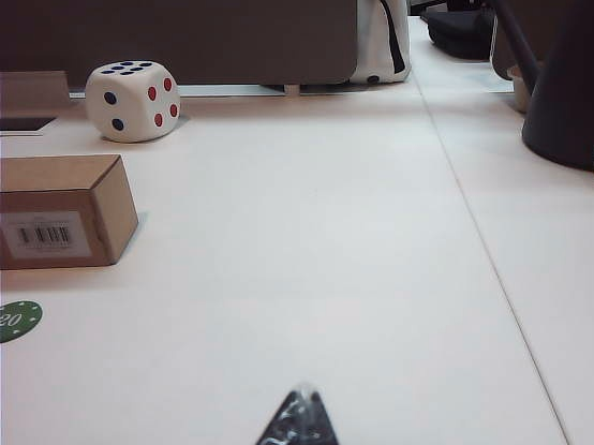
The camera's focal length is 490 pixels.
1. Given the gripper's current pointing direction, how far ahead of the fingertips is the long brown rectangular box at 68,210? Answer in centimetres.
Approximately 23.5 cm.
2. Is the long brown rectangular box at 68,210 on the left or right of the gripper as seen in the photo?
Left.
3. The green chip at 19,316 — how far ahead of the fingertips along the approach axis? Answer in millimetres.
Estimated 174 mm.
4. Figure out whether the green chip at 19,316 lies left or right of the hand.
I'd say left.
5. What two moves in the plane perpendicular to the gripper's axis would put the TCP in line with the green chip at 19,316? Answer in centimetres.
To center the green chip at 19,316 on the tool axis, the gripper moves 21.7 cm to the left and 15.5 cm down.
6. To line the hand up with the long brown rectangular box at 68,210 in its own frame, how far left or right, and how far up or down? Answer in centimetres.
Go 20.1 cm to the left and 11.0 cm down.
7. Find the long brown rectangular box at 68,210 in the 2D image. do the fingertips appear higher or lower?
In the 2D image, the fingertips appear lower than the long brown rectangular box at 68,210.
